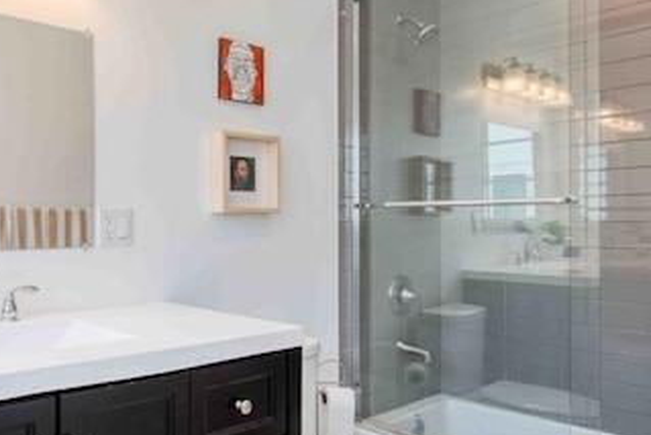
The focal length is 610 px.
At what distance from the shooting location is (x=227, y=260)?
1.98m

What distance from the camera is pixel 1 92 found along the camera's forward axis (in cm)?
141

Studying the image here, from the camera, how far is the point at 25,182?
1451 mm

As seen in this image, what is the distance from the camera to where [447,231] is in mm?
2743

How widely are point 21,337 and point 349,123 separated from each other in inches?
61.7

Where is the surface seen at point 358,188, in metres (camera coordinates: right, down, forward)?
(0.11, -0.12, 2.53)

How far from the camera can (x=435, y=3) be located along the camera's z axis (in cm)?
261

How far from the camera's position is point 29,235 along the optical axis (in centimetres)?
146

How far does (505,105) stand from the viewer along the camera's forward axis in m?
2.69

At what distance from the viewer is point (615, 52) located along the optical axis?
279 centimetres

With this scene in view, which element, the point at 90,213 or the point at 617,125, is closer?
the point at 90,213

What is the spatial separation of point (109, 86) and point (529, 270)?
184cm

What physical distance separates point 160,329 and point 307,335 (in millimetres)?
957

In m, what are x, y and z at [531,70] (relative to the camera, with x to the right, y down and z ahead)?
(0.79, -0.59, 2.64)

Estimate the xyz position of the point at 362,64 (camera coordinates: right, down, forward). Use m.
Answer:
(0.13, -0.63, 2.54)

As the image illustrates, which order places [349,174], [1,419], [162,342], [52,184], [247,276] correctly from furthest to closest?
[349,174]
[247,276]
[52,184]
[162,342]
[1,419]

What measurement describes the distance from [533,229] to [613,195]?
46 centimetres

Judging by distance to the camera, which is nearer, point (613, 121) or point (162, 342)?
point (162, 342)

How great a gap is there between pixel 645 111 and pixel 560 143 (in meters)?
0.39

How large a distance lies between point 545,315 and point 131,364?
2.07 m

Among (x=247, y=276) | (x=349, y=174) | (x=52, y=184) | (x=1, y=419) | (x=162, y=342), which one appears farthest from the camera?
(x=349, y=174)

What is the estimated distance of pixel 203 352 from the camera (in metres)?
1.20

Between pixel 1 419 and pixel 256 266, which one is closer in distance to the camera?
pixel 1 419
